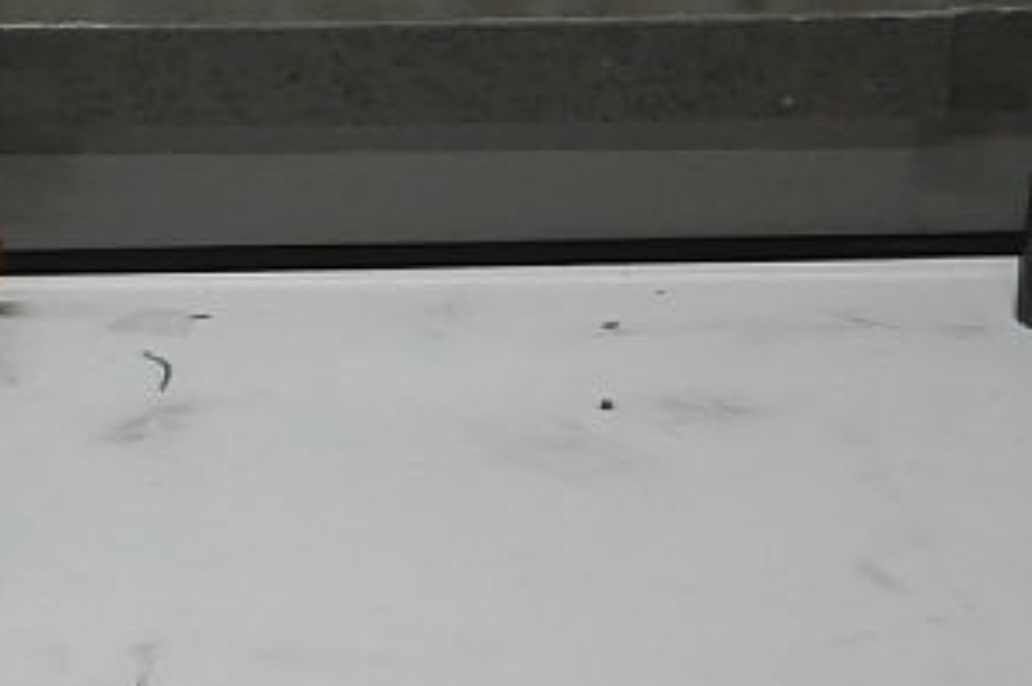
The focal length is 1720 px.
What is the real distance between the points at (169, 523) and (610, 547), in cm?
12.4
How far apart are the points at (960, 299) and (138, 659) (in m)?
0.341
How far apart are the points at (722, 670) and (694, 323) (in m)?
0.218
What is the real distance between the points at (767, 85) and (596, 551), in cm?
23.0
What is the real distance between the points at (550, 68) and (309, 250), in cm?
12.0
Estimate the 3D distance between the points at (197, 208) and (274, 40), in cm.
7.6
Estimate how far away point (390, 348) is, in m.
0.597
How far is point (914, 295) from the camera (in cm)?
62.7
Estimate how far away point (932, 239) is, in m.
0.666
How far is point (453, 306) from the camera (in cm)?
63.0
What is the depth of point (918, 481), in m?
0.500
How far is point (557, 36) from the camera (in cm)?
62.1
